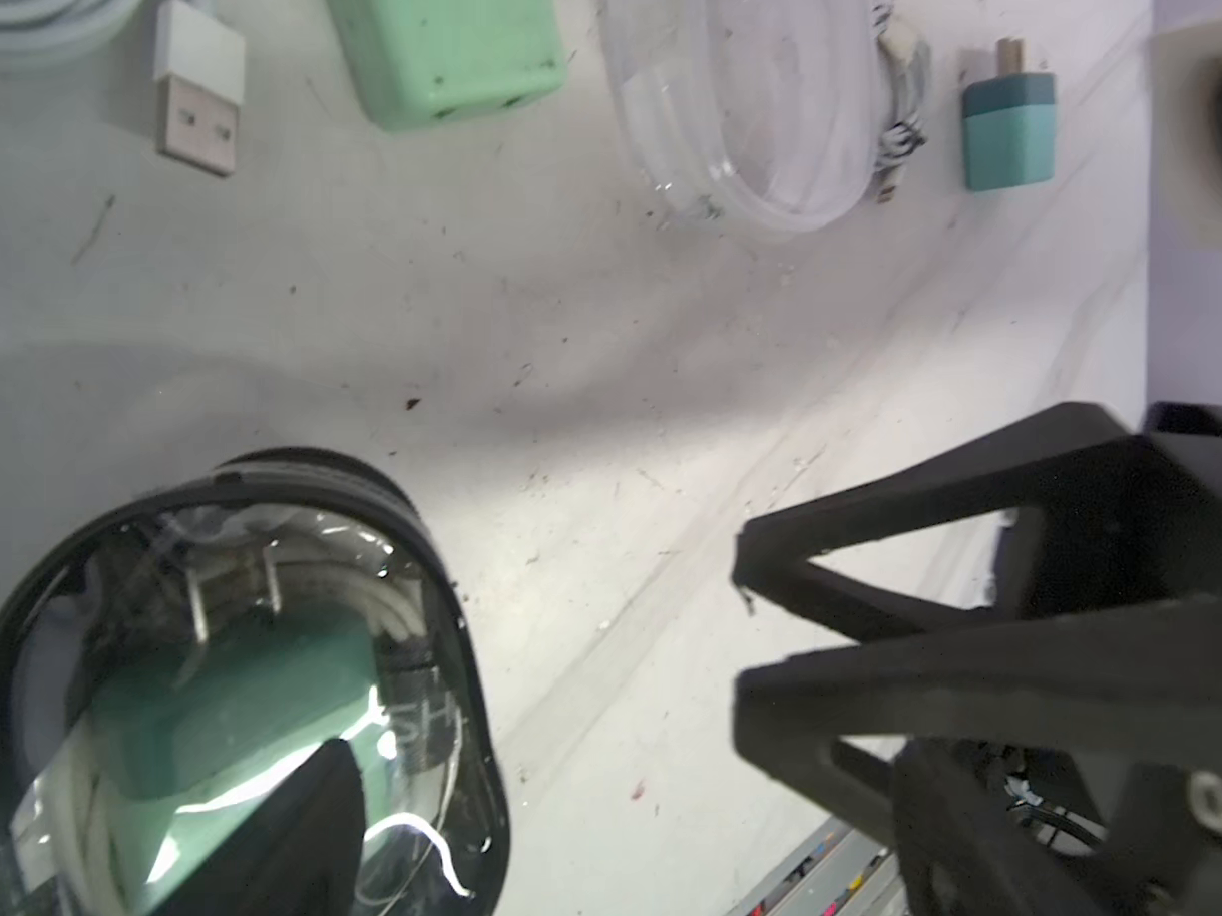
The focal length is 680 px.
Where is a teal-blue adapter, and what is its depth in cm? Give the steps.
Location: (1007, 129)
Edges: (1005, 39), (1011, 187)
Apparent span = √((1011 − 1005)² + (187 − 39)²) = 148 px
True span ≈ 6.5 cm
Depth = focal length × true span / apparent span = 680 × 6.5 / 148 = 29.9 cm
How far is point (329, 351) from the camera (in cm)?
14.7
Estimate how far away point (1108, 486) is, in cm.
13.6
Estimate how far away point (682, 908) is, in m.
0.226
